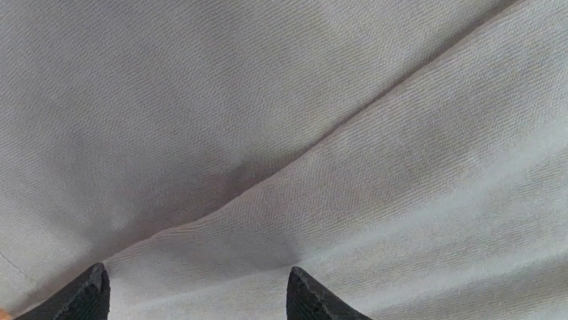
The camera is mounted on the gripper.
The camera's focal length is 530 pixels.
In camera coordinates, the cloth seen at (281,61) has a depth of 12.1 cm.
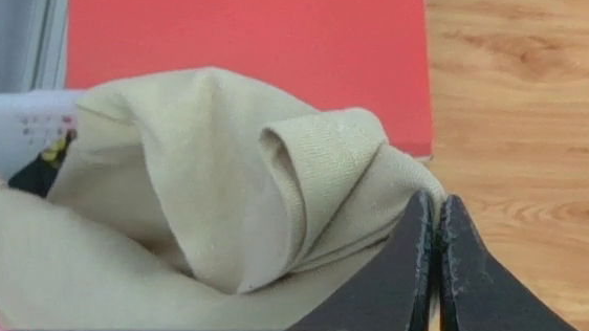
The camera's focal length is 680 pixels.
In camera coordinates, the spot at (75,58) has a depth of 62.5 cm.
